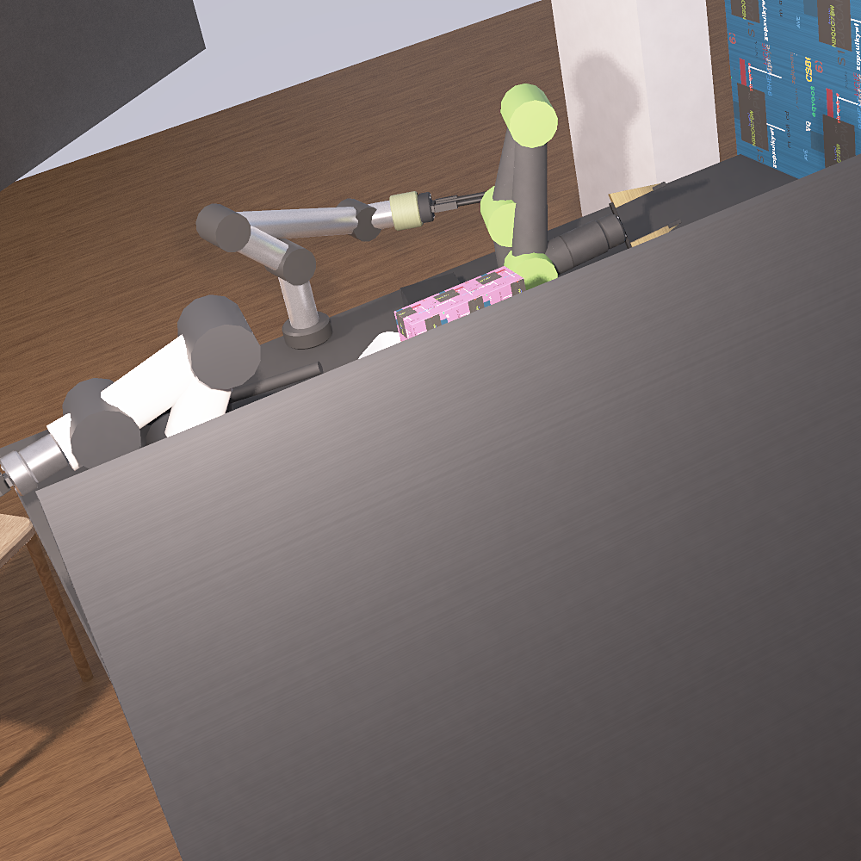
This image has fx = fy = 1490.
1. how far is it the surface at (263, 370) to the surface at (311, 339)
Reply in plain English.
The direct distance between the surface at (263, 370) and the surface at (311, 339) works out to 0.11 meters.
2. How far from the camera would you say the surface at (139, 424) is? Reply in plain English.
The distance between the lens and the surface at (139, 424) is 2.24 meters.
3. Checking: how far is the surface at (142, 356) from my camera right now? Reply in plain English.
In camera coordinates, the surface at (142, 356) has a depth of 4.94 meters.
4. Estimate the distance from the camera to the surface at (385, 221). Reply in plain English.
Relative to the camera, the surface at (385, 221) sits at a depth of 2.93 meters.
